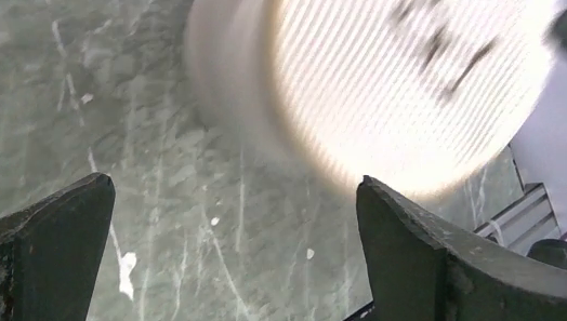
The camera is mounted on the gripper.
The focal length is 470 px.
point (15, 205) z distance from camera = 29.9 centimeters
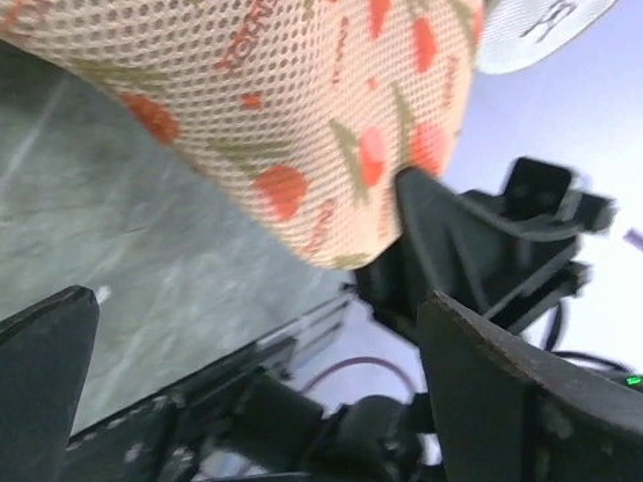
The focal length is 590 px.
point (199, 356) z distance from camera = 36.0 centimeters
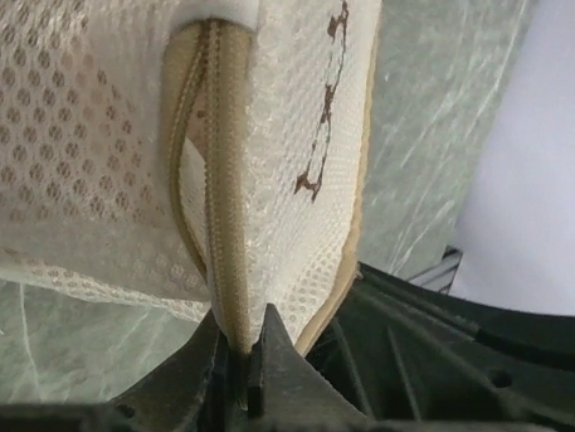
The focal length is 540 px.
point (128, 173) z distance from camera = 12.8 centimeters
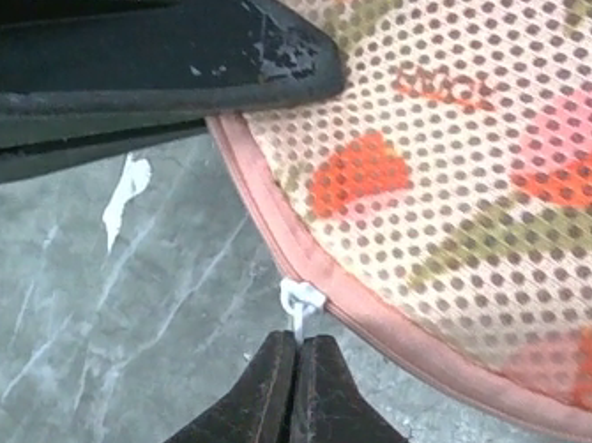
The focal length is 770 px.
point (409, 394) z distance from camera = 19.1 centimeters
